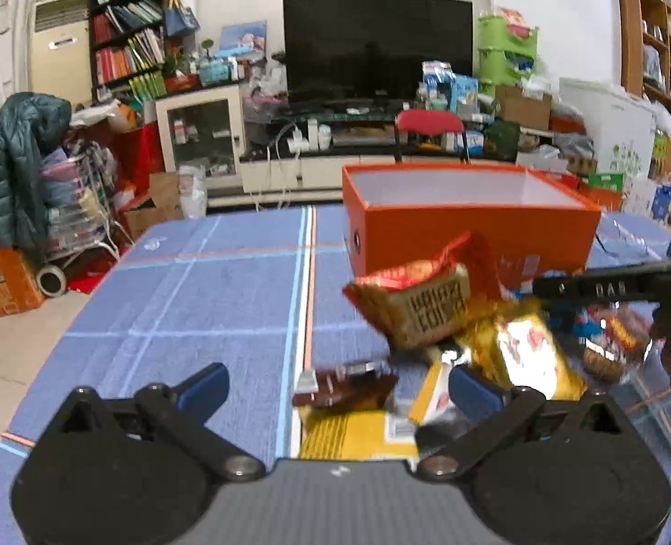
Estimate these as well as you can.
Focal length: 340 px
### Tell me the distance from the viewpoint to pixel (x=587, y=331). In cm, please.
23.8 centimetres or so.

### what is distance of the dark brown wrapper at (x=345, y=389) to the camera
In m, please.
The camera is 0.188 metres from the dark brown wrapper at (x=345, y=389).

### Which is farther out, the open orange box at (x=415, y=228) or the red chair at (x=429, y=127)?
Looks like the red chair.

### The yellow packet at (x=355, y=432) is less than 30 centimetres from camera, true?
yes

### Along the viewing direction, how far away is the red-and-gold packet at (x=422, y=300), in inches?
Roughly 9.2 inches from the viewpoint.

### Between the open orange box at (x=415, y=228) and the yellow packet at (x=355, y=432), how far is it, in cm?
Roughly 18.5 centimetres in a straight line.

